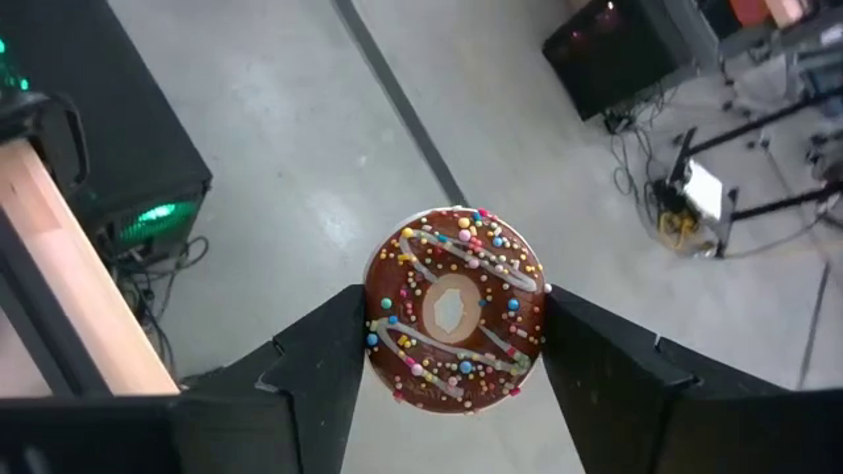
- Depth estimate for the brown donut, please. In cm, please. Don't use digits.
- ten centimetres
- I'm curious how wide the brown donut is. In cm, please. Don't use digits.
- four centimetres
